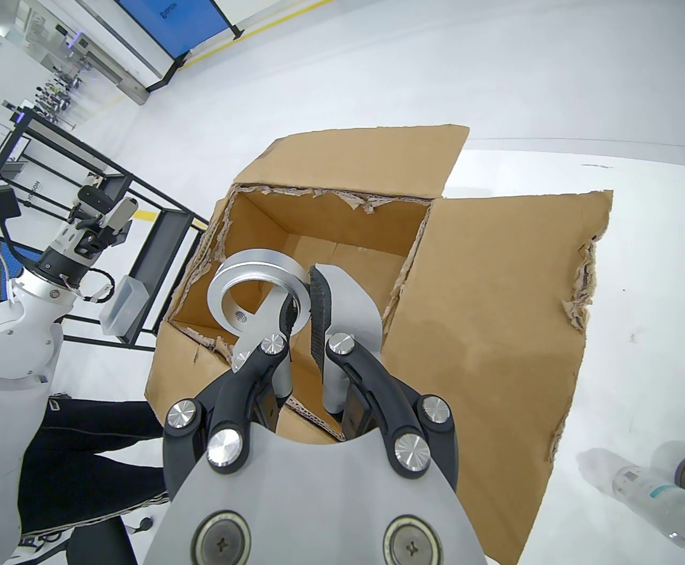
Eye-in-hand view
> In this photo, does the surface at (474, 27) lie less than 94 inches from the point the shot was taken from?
Yes
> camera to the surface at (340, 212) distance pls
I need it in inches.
13 inches
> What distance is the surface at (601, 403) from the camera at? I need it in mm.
243 millimeters
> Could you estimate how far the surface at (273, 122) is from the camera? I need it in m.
1.88 meters
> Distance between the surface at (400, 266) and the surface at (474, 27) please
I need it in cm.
184 centimeters
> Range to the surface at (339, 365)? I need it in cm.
8 centimeters
